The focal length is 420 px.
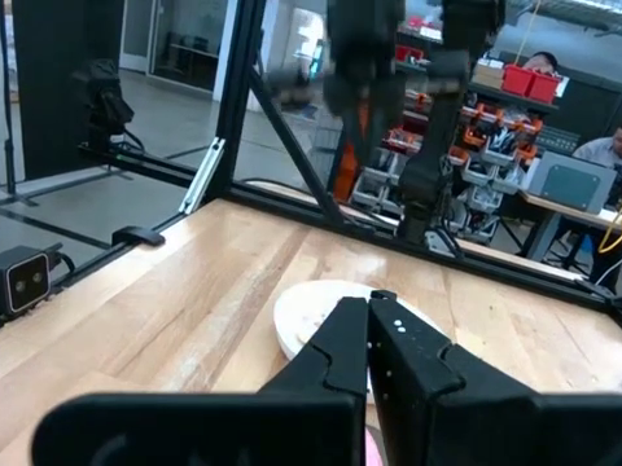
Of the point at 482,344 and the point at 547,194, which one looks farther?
the point at 547,194

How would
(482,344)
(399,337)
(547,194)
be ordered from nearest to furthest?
(399,337) → (482,344) → (547,194)

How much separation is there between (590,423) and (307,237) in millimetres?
650

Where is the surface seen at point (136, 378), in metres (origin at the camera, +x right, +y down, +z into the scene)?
(-0.137, 0.115, 0.332)

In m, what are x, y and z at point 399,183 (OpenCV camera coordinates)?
(0.150, -0.084, 0.704)

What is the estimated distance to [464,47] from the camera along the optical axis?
0.595 m

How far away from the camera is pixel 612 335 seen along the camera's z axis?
2.013 ft

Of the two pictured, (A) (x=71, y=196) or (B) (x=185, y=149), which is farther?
(B) (x=185, y=149)

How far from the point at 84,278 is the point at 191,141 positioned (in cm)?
327.1

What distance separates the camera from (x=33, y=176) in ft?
7.957

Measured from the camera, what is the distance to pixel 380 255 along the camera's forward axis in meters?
0.689

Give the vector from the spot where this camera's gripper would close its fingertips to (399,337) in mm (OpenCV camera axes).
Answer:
(2, 0, -31)

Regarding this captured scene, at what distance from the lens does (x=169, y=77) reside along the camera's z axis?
5.278 metres

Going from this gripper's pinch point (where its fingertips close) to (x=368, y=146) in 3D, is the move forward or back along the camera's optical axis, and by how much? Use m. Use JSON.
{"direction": "forward", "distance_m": 0.274}

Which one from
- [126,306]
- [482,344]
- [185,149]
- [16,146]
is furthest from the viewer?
[185,149]

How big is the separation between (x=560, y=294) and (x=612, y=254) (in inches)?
72.61

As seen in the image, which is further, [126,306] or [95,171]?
[95,171]

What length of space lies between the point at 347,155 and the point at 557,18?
2.951 meters

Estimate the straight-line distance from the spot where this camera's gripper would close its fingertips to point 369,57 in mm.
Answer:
303

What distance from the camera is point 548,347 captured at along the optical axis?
1.763 feet

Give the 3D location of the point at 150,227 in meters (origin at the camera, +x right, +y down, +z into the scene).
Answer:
(-0.218, -0.008, 0.580)

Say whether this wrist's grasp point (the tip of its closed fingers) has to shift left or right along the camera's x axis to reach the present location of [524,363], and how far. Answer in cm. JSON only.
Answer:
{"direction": "right", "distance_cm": 23.9}

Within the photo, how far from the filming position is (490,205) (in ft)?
6.741

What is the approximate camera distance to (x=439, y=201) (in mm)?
708

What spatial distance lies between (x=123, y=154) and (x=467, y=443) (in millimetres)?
839

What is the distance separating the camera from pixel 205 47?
16.178 feet

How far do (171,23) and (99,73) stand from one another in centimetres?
493.6
